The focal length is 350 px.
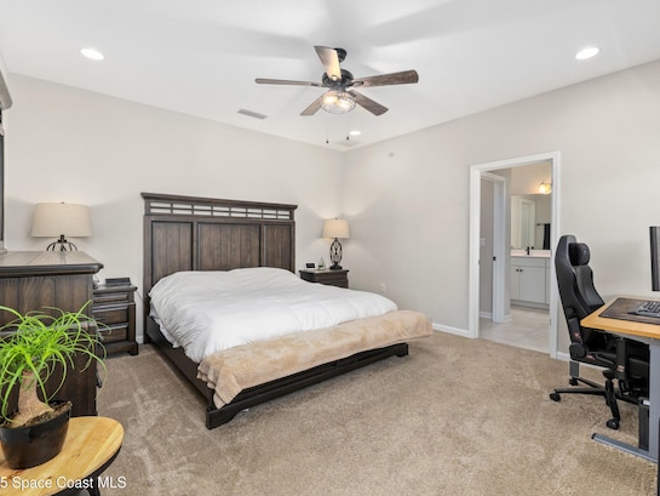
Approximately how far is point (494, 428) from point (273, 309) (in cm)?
180

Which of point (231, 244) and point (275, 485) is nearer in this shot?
point (275, 485)

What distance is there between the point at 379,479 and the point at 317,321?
4.46 feet

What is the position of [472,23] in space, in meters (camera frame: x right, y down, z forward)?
(1.03, -1.60, 2.43)

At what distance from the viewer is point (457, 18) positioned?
2389 millimetres

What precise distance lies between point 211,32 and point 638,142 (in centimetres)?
367

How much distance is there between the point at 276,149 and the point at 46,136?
261 cm

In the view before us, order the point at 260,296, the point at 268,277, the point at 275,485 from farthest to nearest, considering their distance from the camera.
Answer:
the point at 268,277 → the point at 260,296 → the point at 275,485

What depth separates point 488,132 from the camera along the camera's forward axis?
398 centimetres

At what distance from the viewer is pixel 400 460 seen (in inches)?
75.9

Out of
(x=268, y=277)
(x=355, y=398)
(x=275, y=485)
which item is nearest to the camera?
(x=275, y=485)

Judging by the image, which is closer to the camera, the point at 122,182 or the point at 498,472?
the point at 498,472

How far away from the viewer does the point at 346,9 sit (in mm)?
2339

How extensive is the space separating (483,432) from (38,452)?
2205 millimetres

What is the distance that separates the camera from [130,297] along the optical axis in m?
3.79

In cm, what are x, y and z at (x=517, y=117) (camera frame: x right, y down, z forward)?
(207, -143, 371)

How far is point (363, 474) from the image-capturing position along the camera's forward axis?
5.98 ft

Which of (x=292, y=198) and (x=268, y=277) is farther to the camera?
(x=292, y=198)

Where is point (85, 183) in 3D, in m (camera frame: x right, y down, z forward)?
(-2.58, -0.68, 3.88)

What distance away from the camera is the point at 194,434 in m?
2.22

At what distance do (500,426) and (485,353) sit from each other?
1496 mm

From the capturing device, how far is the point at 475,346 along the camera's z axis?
3872 millimetres

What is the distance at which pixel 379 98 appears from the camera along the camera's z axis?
3.78m
